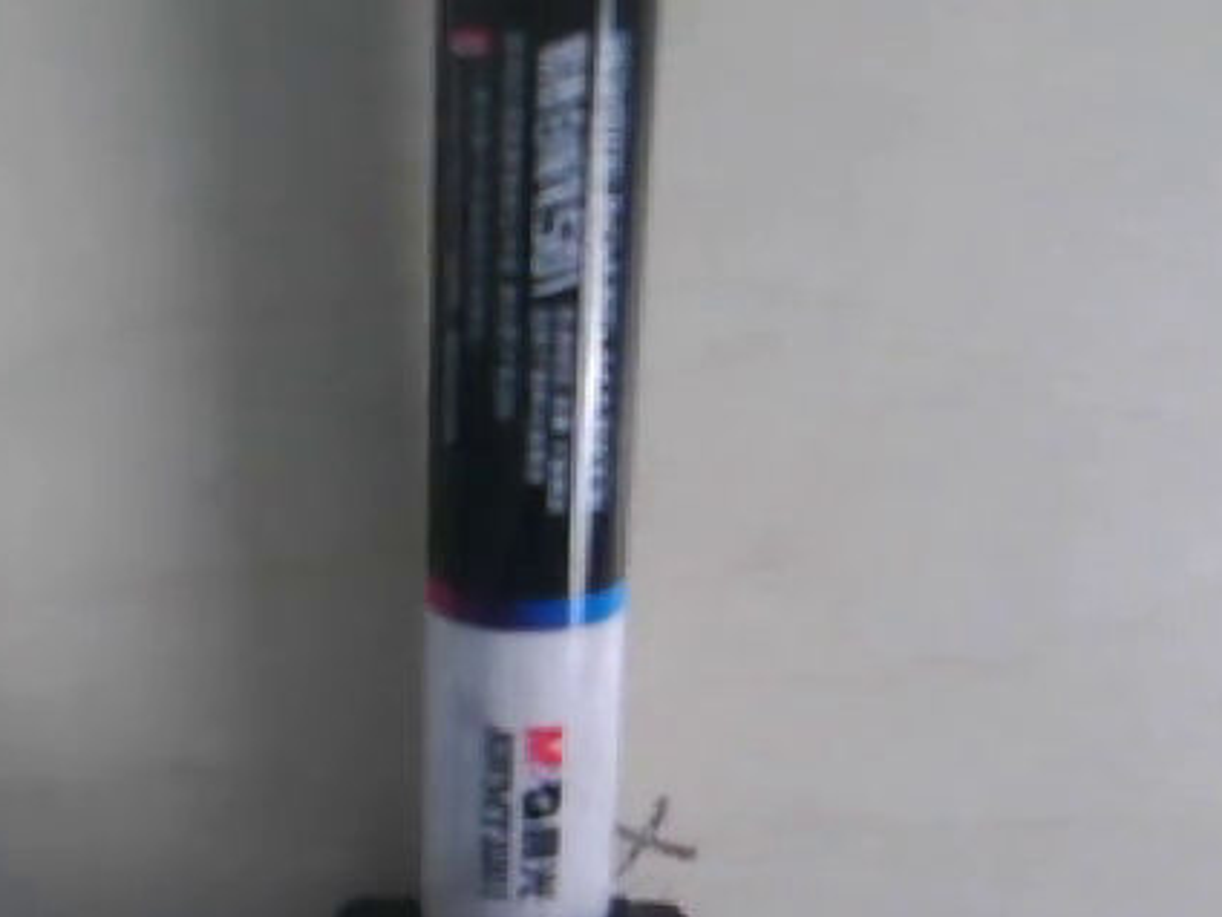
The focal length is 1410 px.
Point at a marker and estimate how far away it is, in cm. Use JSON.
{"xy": [523, 664], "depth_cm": 10.0}
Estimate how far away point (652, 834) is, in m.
0.13
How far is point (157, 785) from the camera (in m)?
0.12
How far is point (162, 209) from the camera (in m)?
0.11
